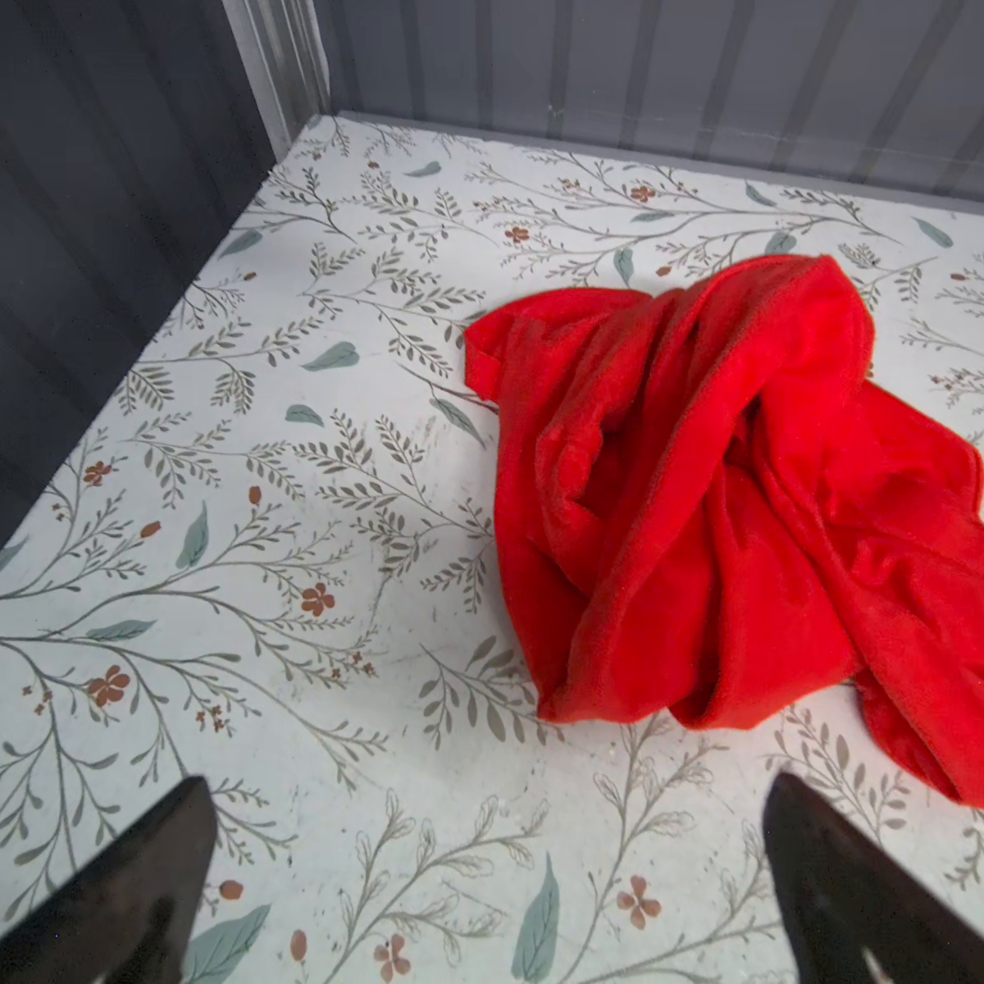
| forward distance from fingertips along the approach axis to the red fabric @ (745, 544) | 100mm |
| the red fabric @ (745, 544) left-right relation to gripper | right |
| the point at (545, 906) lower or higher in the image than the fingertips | lower |
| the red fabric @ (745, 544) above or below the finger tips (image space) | above |
